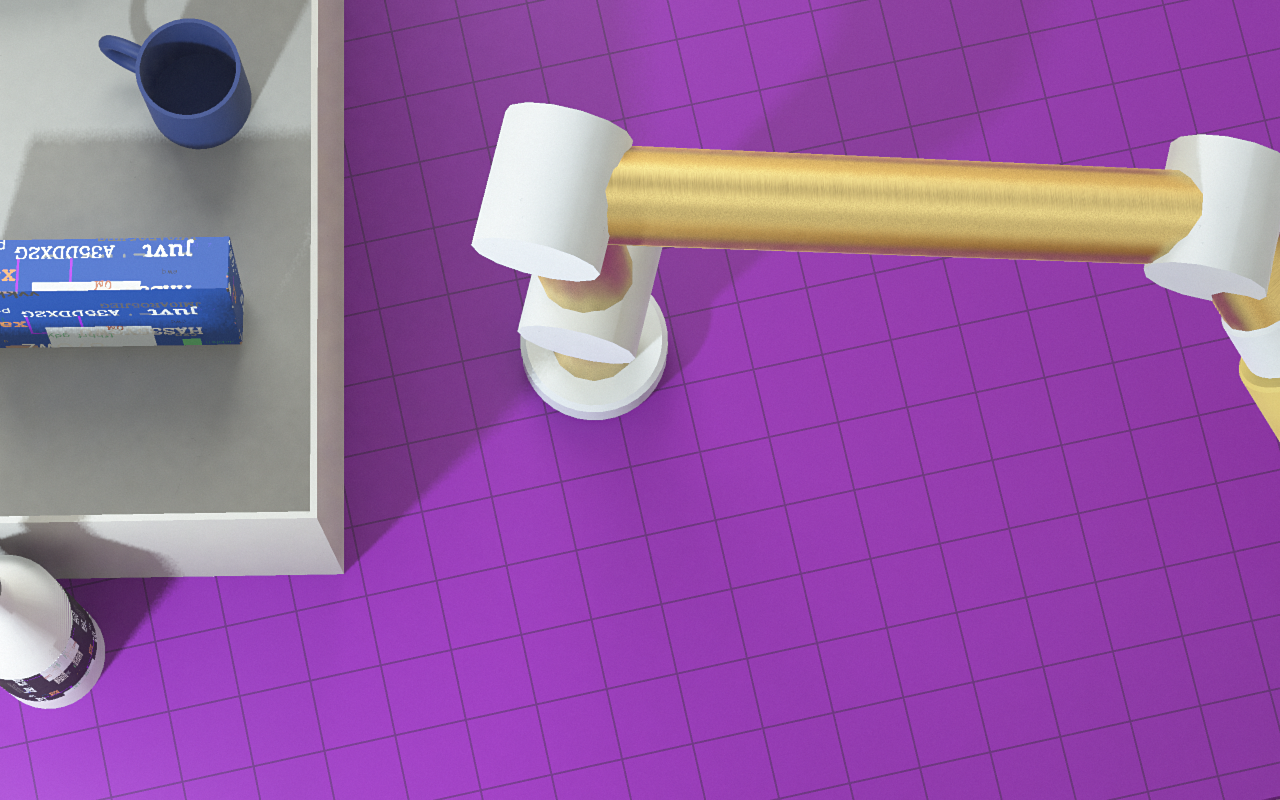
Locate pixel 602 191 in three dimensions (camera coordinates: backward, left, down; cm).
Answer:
(-211.5, 2.2, -12.3)

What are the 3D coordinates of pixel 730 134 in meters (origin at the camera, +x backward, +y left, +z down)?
(-2.560, -0.064, -0.189)

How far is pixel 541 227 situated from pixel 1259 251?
46.3cm

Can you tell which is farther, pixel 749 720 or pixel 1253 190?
pixel 749 720

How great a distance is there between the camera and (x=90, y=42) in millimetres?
2570

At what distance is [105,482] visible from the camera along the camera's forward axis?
8.213ft

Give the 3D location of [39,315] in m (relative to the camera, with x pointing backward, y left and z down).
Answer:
(-2.466, 0.412, -0.058)

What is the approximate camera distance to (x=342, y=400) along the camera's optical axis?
2506mm

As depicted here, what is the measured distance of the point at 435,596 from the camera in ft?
8.169

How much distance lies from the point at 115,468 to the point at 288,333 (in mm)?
153

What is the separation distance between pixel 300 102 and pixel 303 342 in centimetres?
17.6

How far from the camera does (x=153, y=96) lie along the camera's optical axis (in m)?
2.558

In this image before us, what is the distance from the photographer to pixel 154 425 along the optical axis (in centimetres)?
251.2

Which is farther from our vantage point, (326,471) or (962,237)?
(326,471)

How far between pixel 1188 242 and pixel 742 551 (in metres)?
0.432

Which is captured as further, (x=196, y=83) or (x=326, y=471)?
(x=196, y=83)

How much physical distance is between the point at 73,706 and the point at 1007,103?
2.568 ft

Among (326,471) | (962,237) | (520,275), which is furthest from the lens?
(520,275)

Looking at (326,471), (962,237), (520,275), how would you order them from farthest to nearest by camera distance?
(520,275) > (326,471) > (962,237)

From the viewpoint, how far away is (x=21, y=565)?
2.289 m

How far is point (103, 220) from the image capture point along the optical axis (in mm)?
2543

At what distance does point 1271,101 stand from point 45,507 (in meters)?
0.914

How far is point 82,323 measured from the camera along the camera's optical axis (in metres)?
2.480
